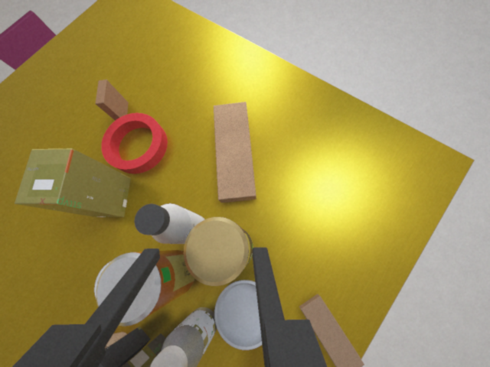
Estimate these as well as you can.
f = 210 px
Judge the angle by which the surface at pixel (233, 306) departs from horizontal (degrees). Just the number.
0
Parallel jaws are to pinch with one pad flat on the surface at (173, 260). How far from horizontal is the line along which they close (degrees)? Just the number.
0
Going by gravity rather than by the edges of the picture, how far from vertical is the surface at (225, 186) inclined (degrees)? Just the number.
90
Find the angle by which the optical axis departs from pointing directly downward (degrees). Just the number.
17
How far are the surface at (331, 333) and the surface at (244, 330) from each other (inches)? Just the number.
4.5
